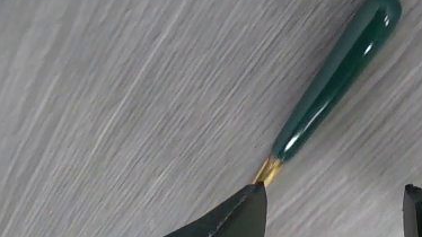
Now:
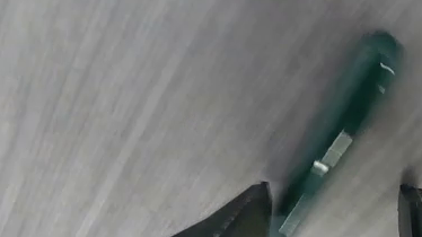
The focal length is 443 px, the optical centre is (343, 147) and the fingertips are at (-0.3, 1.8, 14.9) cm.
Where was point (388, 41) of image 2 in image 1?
out of view
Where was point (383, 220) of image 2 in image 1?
[375, 148]
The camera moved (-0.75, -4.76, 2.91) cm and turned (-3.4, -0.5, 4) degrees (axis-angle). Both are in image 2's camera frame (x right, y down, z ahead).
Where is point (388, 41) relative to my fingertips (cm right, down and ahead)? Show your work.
Match in image 1: out of view, so can't triangulate
Depth ~ 13.0 cm
Right of the camera = (x - centre x) * depth / focal length = (388 - 343) * 13.0 / 443 = 1.3 cm
Down from the camera = (y - centre y) * depth / focal length = (41 - 147) * 13.0 / 443 = -3.1 cm
From the fingertips = (right, down, depth) - fingertips = (1.3, -3.1, 13.0) - (-0.3, 1.8, 14.9) = (1.6, -4.9, -1.9) cm
Between the fingers? no
